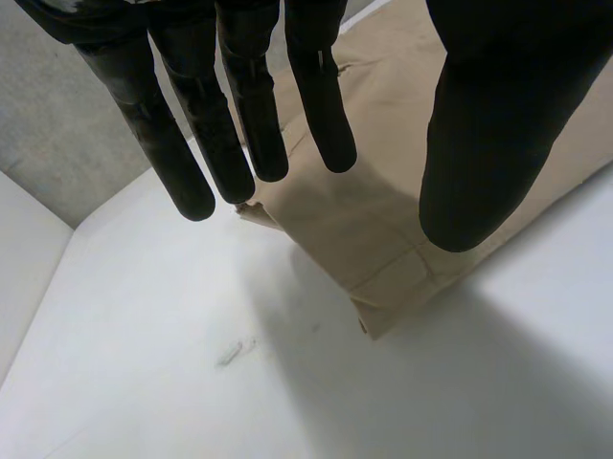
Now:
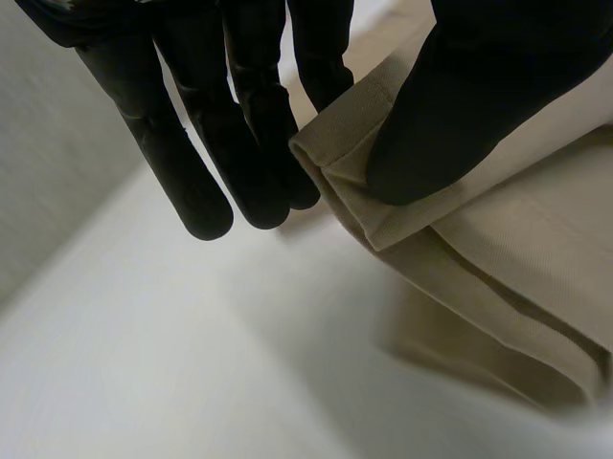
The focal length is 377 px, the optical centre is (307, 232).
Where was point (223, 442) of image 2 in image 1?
[249, 317]
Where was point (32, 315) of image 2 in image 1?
[130, 201]
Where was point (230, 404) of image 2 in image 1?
[264, 288]
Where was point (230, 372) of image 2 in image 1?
[272, 263]
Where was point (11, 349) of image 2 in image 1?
[109, 224]
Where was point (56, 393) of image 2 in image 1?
[131, 259]
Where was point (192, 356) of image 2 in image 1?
[245, 246]
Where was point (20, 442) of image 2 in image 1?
[98, 289]
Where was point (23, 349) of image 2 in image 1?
[117, 225]
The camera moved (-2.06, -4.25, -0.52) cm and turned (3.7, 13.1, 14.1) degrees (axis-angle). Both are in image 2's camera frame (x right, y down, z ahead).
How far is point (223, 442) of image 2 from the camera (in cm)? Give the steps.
Same point in image 1: (249, 317)
Lens distortion: small
Corrected for the turn = (249, 317) rotated by (-3.7, -13.1, -14.1) degrees = (183, 372)
Parallax in y = 372 - 442 = -70 px
Pixels from centre = 372 - 232 = 140 px
Depth = (focal length · move down - pixels from centre · move ahead) / parallax = (377 · (-4.25) - 140 · (-0.52)) / (-70) = (-1602.25 - (-72.8)) / (-70) = -1529.45 / (-70) = 21.8 cm
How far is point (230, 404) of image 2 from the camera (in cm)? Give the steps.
Same point in image 1: (264, 288)
Lens distortion: small
Corrected for the turn = (264, 288) rotated by (-3.7, -13.1, -14.1) degrees = (192, 337)
Parallax in y = 337 - 404 = -67 px
Pixels from centre = 337 - 232 = 105 px
Depth = (focal length · move down - pixels from centre · move ahead) / parallax = (377 · (-4.25) - 105 · (-0.52)) / (-67) = (-1602.25 - (-54.6)) / (-67) = -1547.65 / (-67) = 23.1 cm
